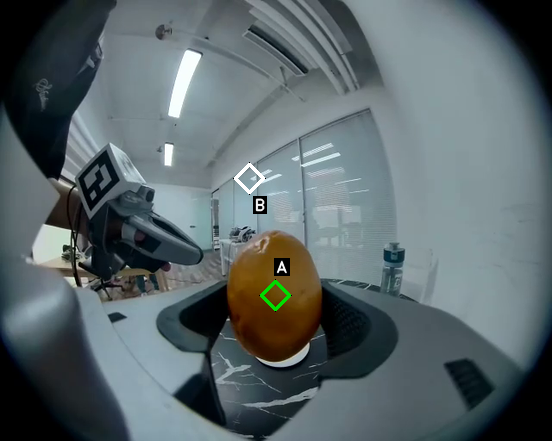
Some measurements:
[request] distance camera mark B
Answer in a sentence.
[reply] The distance between the camera and mark B comes out to 9 ft.
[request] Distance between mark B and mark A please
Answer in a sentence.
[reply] The Euclidean distance from mark B to mark A measures 10 ft.
